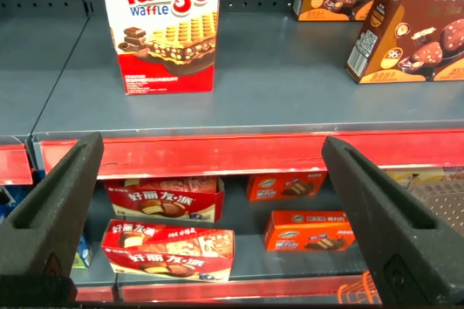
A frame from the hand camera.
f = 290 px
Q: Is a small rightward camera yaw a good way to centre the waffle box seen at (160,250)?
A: No
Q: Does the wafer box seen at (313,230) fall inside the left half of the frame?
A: No
